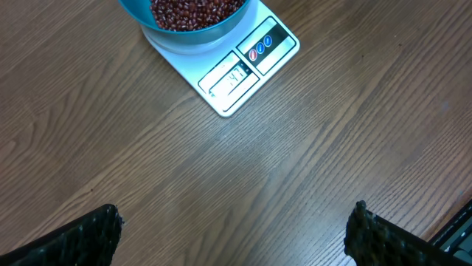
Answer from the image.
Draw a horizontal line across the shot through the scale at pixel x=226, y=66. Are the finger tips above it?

No.

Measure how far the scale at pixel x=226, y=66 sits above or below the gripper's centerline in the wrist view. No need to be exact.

1 centimetre up.

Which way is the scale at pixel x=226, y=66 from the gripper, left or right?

Left.

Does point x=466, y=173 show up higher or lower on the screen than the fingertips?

Point x=466, y=173 is higher in the picture.

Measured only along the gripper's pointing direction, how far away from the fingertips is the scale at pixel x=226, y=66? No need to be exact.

Roughly 26 centimetres.

